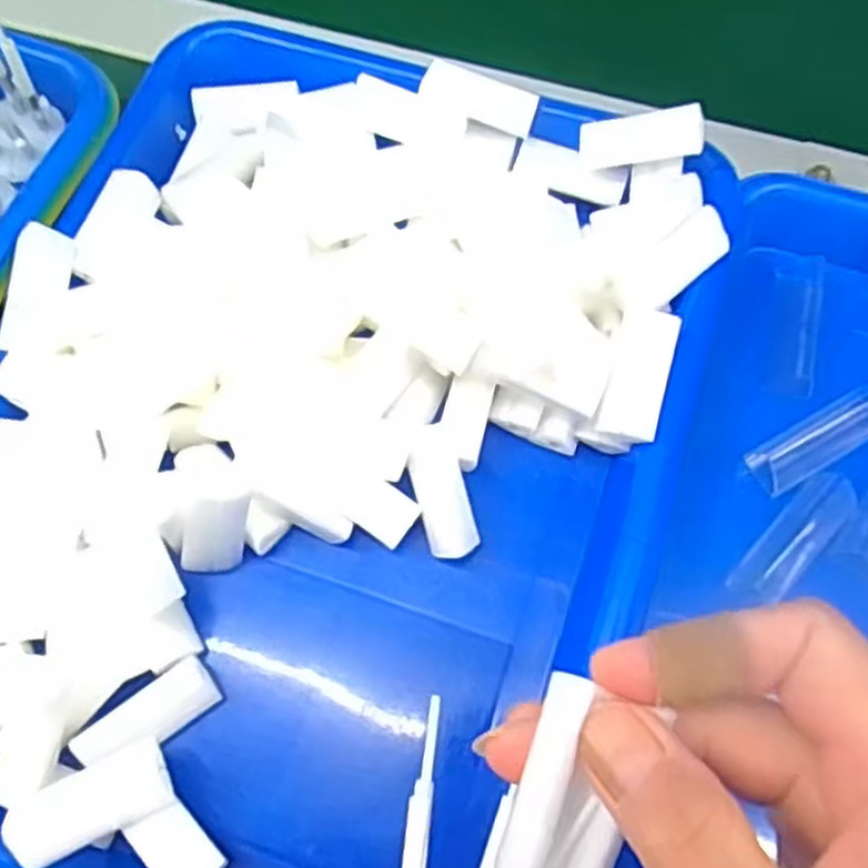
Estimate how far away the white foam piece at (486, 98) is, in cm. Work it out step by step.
Edges: (423, 77), (534, 119)
True size ≈ 4.7 cm
Apparent size = sqrt((534 - 423)^2 + (119 - 77)^2) = 119 px
Focal length ≈ 850 px
Distance from the camera = focal length * true size / apparent size = 850 * 4.7 / 119 = 33.6 cm
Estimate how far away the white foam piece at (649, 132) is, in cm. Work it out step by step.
Edges: (578, 150), (705, 127)
True size ≈ 4.9 cm
Apparent size = sqrt((705 - 578)^2 + (150 - 127)^2) = 129 px
Distance from the camera = focal length * true size / apparent size = 850 * 4.9 / 129 = 32.3 cm
